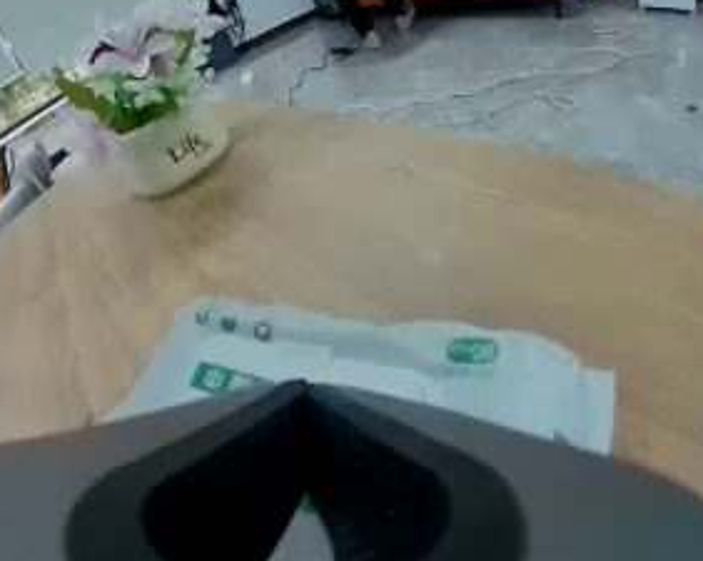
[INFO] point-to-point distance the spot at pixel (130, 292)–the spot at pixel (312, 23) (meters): 3.6
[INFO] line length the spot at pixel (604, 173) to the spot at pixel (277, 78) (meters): 2.3
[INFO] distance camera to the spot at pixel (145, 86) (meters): 0.3
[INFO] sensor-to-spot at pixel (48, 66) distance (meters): 2.0
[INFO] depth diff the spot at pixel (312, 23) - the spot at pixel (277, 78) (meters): 0.9
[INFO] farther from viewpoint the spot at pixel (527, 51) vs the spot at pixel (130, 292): spot at pixel (527, 51)
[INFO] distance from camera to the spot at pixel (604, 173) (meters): 0.2
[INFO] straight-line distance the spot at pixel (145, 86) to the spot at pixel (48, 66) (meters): 3.0
